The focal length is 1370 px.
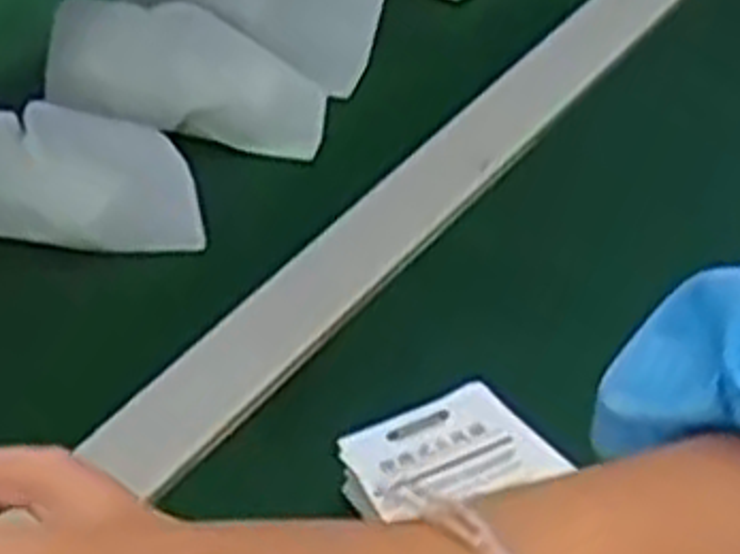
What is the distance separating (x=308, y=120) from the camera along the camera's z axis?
659 millimetres

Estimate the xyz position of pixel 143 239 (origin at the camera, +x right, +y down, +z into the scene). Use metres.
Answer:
(-0.098, -0.016, 0.598)

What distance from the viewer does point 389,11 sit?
2.328 feet

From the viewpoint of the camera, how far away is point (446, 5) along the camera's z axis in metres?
0.735

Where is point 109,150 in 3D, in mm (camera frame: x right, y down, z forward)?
(-117, -57, 623)

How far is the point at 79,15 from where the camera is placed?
0.669 meters

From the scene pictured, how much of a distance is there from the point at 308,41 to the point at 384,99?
0.155 ft

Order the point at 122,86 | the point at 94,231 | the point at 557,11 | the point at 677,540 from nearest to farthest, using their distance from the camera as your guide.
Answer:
the point at 677,540 < the point at 94,231 < the point at 122,86 < the point at 557,11

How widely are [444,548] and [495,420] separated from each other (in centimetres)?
19.1

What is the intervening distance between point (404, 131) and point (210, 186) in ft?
0.362

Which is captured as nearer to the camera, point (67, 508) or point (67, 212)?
point (67, 508)

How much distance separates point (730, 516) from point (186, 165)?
375 mm

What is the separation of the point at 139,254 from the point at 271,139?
95 mm

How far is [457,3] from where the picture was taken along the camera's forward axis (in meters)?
0.745

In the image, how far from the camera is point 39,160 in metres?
0.615

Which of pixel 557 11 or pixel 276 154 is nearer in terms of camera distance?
pixel 276 154

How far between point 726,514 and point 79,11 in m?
0.466

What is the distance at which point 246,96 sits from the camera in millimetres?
660

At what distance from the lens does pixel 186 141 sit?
2.138 feet

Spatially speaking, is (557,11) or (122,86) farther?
(557,11)

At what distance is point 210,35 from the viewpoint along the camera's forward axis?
2.214ft

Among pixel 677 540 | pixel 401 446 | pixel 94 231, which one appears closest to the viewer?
pixel 677 540

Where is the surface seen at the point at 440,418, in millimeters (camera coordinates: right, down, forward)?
(24, 49, 474)
